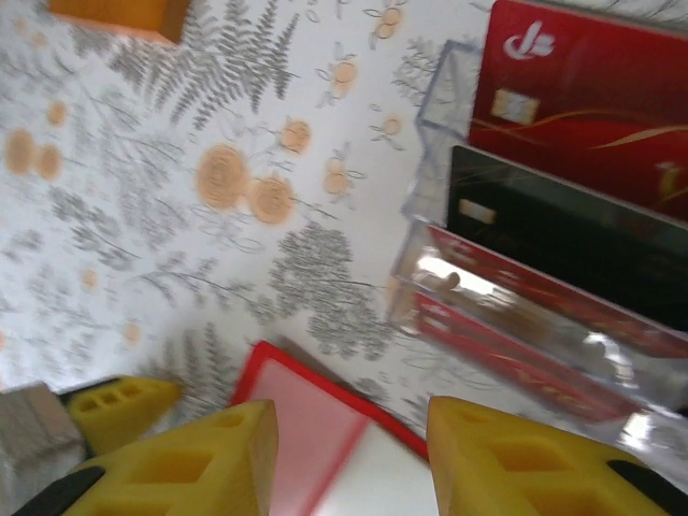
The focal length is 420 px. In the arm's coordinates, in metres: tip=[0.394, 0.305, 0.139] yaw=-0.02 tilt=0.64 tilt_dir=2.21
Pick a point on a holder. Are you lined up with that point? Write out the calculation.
Holder: at (473, 288)
Spot straight below the gripper: (447, 344)
Gap right in the image ≈ 0.011 m
Gap up in the image ≈ 0.024 m
Image right, in the arm's axes = (cos(yaw), sin(yaw)) = (cos(-0.02), sin(-0.02)) = (1.000, -0.020)
Image up, in the arm's axes = (-sin(yaw), cos(yaw)) = (0.020, 1.000)
Move = gap right × image right + gap up × image up = 0.011 × (1.000, -0.020) + 0.024 × (0.020, 1.000) = (0.011, 0.024) m
Target = tip + move = (0.394, 0.305) + (0.011, 0.024) = (0.405, 0.329) m
Distance to move = √(0.011² + 0.024²) = 0.026 m
Lined up (within 0.02 m)? 0.026 ≥ 0.02, so no
